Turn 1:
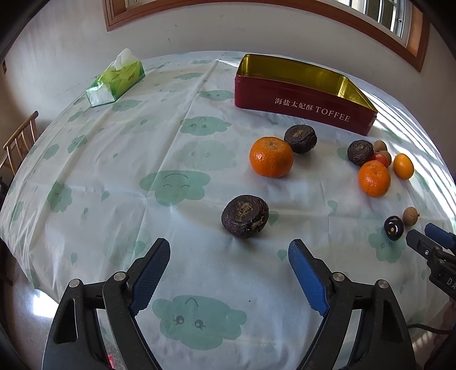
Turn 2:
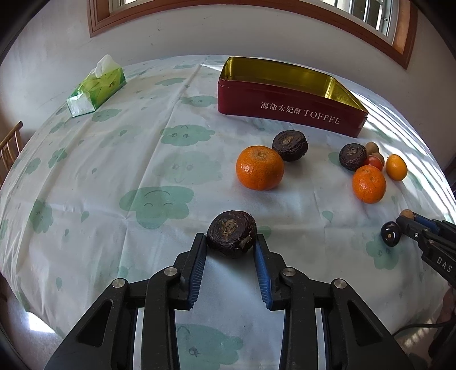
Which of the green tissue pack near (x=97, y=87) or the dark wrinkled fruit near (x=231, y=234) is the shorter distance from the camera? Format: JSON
{"value": "dark wrinkled fruit"}
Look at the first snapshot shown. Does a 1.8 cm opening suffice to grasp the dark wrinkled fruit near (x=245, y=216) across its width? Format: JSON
{"value": false}
